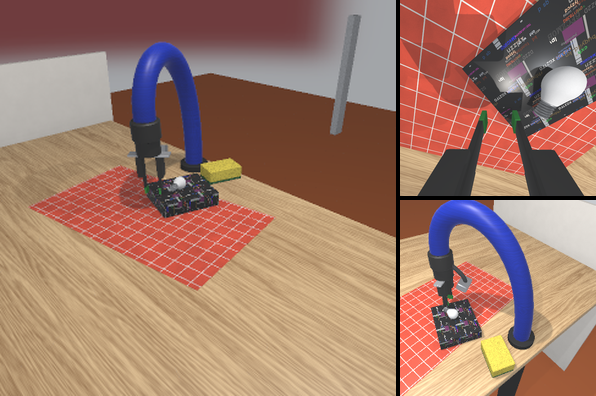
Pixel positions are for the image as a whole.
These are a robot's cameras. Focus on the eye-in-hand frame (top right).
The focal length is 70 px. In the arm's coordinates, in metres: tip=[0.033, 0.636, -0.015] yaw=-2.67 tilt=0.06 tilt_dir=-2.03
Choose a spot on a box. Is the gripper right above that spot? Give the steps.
Box: pixel (535, 55)
Where the gripper would land: (498, 101)
Gap right in the picture: about 0.039 m
Gap up in the picture: about 0.071 m
Picture right, in the arm's axes = (cos(yaw), sin(yaw)) = (cos(-2.67), sin(-2.67)) = (-0.891, -0.454)
Picture up, in the arm's axes = (-sin(yaw), cos(yaw)) = (0.454, -0.891)
Move = gap right * picture right + gap up * picture up = 0.039 * (-0.891, -0.454) + 0.071 * (0.454, -0.891) = (-0.003, -0.081) m
Goal = tip + move = (0.033, 0.636) + (-0.003, -0.081) = (0.030, 0.555) m
Distance to move = sqrt((-0.003)^2 + (-0.081)^2) = 0.081 m
Lined up (within 0.02 m)? 0.081 >= 0.02, so no
